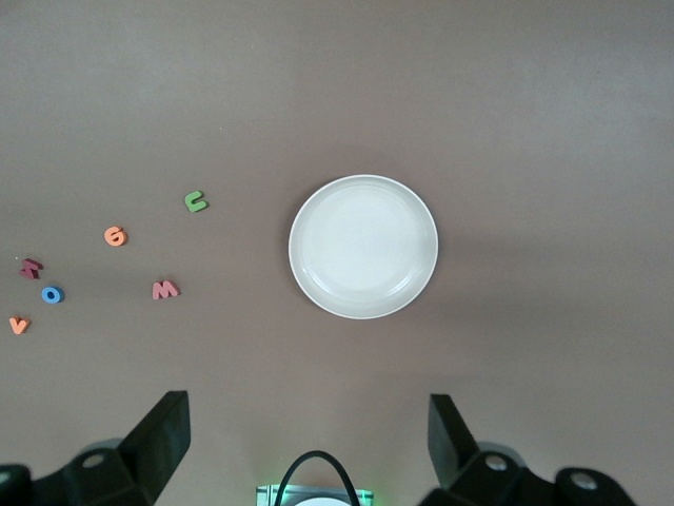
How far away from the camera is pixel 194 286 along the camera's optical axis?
1.896ft

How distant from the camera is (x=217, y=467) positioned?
667 millimetres

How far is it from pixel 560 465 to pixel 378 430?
31.5cm

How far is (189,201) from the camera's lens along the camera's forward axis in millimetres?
542

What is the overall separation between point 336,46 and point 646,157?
1.417ft

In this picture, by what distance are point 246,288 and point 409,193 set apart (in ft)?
0.86

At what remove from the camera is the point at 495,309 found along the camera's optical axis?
593 mm

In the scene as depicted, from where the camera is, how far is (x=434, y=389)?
24.79 inches

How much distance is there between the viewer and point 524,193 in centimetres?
54.7

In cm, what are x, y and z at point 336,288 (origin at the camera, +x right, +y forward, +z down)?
(-0.5, 57.8, 4.8)

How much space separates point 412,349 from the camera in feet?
2.00

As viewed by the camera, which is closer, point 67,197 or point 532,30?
point 532,30

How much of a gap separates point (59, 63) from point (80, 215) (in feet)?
0.62

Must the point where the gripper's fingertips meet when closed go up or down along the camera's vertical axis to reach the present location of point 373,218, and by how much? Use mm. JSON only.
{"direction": "up", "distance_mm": 108}

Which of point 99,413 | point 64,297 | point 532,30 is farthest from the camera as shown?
point 99,413

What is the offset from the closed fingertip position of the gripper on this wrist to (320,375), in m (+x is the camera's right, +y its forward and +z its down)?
(-0.018, 0.457, 0.125)

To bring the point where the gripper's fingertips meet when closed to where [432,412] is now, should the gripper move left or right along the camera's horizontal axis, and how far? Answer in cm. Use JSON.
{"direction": "right", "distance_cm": 4.3}

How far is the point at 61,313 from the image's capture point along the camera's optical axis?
586 mm

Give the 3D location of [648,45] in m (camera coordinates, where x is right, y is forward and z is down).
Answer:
(0.381, 0.500, -0.258)

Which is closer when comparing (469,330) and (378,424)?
(469,330)

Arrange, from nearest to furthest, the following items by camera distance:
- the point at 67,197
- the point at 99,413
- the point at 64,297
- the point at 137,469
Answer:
1. the point at 137,469
2. the point at 67,197
3. the point at 64,297
4. the point at 99,413

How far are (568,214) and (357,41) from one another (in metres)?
0.36

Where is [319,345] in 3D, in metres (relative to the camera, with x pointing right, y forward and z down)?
(-0.030, 0.606, 0.134)

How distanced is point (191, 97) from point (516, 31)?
0.41 meters

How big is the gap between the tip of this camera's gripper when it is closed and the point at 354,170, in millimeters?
411

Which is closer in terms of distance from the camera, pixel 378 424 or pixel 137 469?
pixel 137 469

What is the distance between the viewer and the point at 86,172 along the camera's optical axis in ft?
1.74
